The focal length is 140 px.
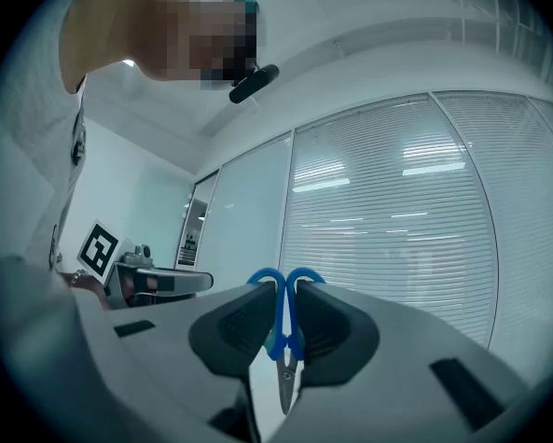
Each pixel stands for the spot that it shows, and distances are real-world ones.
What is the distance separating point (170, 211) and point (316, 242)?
2.117 meters

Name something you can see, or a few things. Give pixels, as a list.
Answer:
- scissors (284, 336)

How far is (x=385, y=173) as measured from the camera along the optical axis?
57.2 cm

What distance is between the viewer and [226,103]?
1618 millimetres

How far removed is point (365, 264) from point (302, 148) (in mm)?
865

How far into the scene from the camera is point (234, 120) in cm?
188.4

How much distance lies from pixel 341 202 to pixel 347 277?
0.371 m

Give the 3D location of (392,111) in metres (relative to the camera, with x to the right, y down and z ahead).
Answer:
(0.743, -0.704, 0.587)

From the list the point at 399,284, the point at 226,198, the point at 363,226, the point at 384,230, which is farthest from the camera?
the point at 226,198

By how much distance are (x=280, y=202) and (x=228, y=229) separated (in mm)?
540

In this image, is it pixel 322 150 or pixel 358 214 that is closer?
pixel 358 214

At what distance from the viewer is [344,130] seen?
2.557 ft

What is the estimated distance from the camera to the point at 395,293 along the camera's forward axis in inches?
17.09

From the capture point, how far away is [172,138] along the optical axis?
1.797 meters

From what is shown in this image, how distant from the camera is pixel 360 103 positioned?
69.9 cm

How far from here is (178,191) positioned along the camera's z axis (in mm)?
1908

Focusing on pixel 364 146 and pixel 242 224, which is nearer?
pixel 364 146

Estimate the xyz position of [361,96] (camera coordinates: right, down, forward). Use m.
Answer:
(0.631, -0.934, 0.723)
